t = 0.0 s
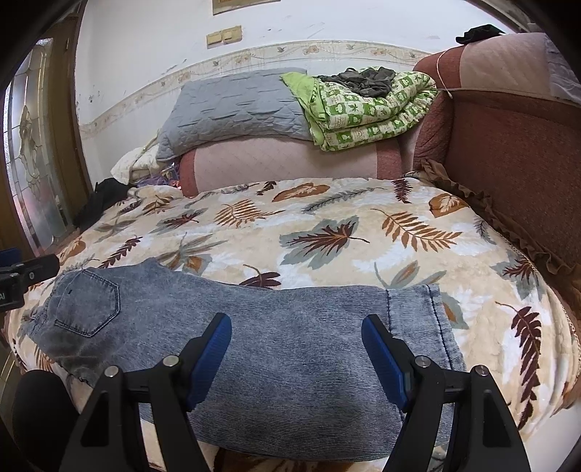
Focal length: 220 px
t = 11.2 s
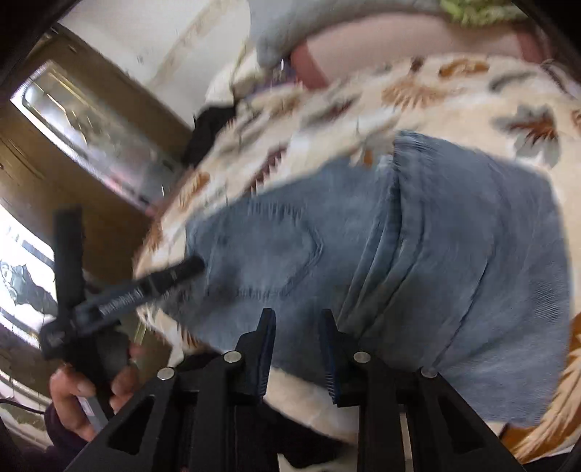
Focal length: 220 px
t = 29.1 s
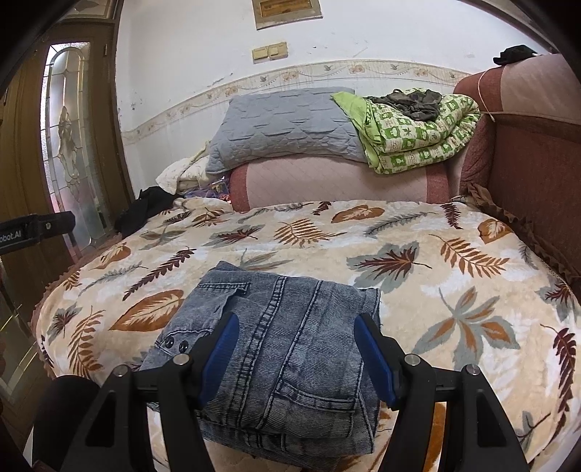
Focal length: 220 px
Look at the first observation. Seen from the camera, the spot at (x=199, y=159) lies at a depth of 71cm.
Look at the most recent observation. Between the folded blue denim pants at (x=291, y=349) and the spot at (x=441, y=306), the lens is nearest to the folded blue denim pants at (x=291, y=349).
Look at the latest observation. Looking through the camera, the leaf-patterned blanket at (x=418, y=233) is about 43cm away.
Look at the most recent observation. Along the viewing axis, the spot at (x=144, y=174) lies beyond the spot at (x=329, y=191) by 46cm.
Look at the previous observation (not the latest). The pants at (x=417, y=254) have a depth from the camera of 14cm.
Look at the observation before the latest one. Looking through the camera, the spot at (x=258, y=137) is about 51cm away.
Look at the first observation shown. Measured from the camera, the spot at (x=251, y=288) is 28cm away.
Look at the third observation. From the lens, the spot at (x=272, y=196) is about 77cm away.
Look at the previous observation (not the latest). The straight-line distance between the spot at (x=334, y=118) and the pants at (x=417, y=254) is 34cm.
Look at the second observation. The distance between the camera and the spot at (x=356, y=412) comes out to 14cm.
